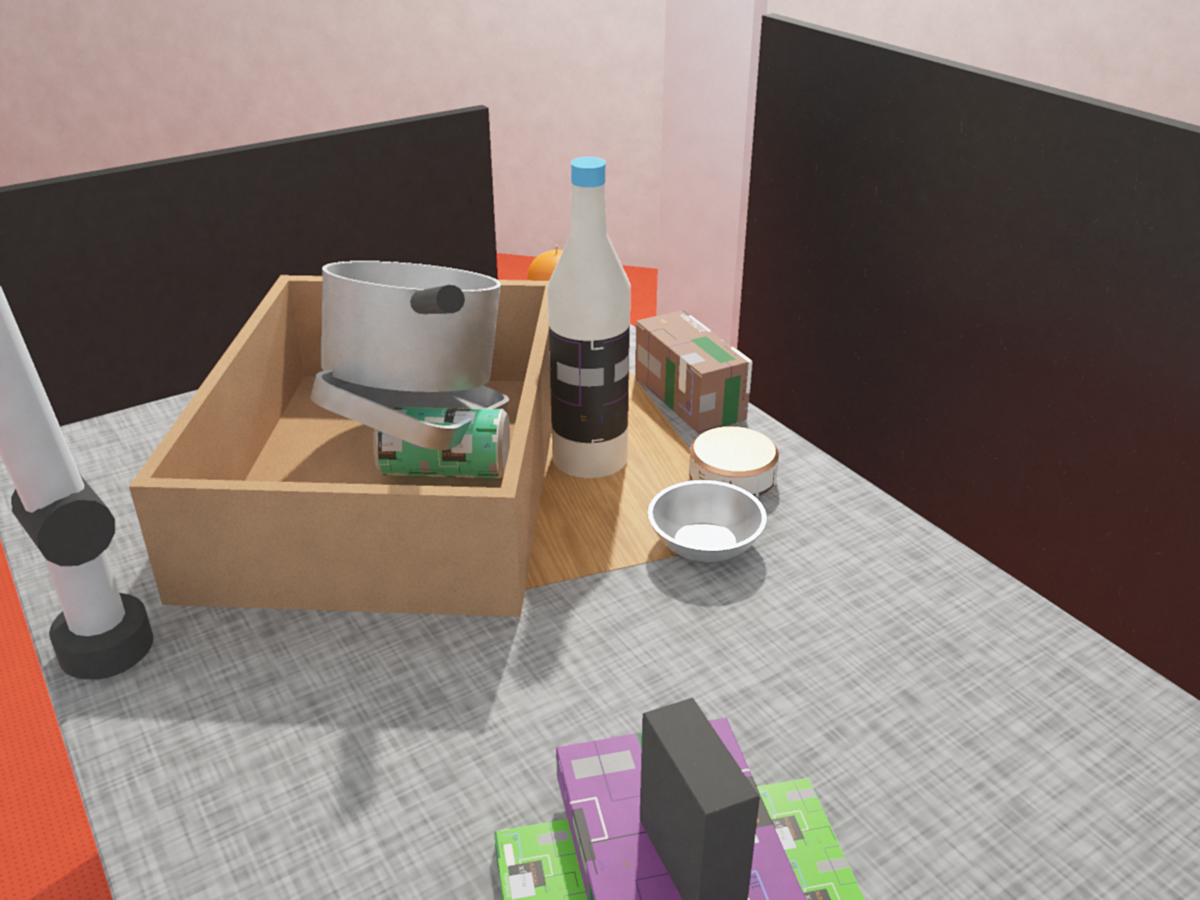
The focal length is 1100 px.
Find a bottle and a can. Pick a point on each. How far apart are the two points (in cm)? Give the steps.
Bottle: pixel (589, 337), depth ≈ 99.1 cm
Can: pixel (735, 459), depth ≈ 103.7 cm
Difference in the image plane ≈ 17.6 cm
Depth difference = 103.7 - 99.1 = 4.6 cm
Straight-line distance = √(difference in the image plane² + depth difference²) = √(17.6² + 4.6²) = 18.2 cm
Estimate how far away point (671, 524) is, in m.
0.99
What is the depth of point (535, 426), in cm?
97.9
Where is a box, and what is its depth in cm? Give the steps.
Location: (692, 371)
Opposite edges: (666, 404), (717, 336)
Size in the image = √((717 - 666)² + (404 - 336)²) = 85 px
Physical size ≈ 9.0 cm
Depth = focal length · physical size / size in the image = 1100 · 9.0 / 85 = 116.5 cm
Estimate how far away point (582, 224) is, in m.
0.96
